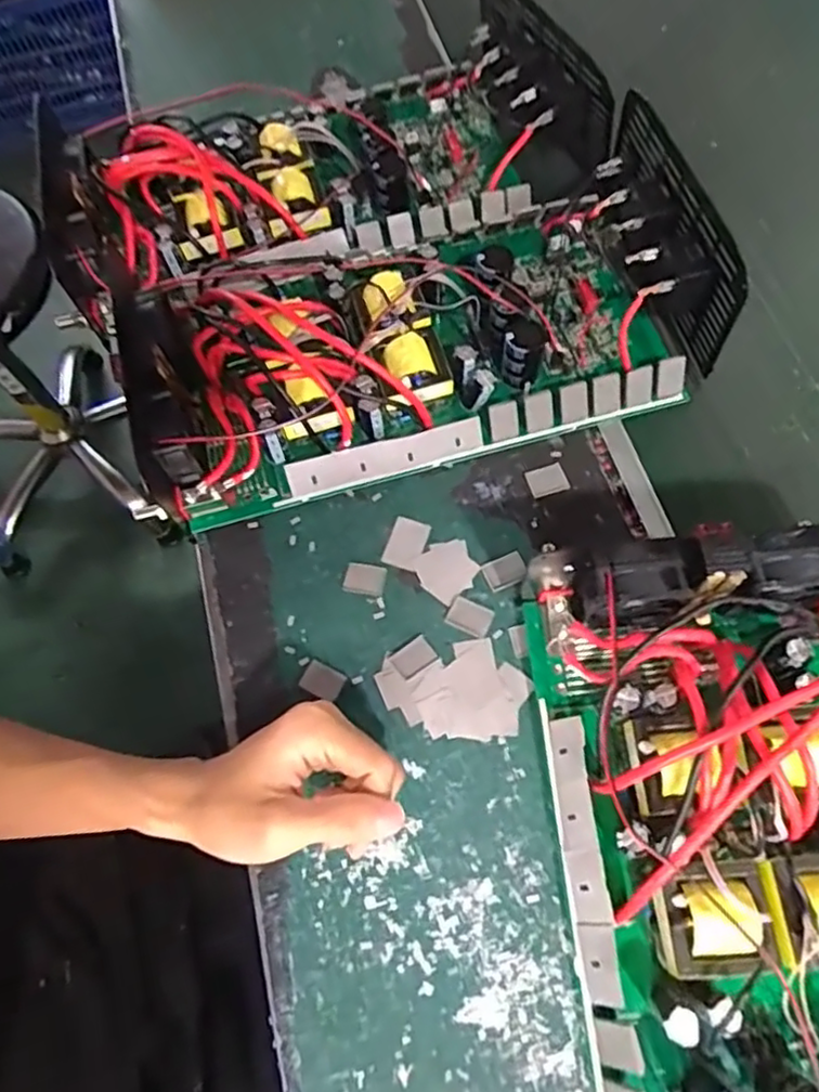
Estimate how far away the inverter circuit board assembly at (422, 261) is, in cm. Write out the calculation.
Opposite edges: (125, 384), (724, 221)
Physical size ≈ 40.8 cm
Size in pixels = √((724 - 125)² + (384 - 221)²) = 621 px
Focal length ≈ 700 px
Distance from the camera = focal length × physical size / size in pixels = 700 × 40.8 / 621 = 46.0 cm
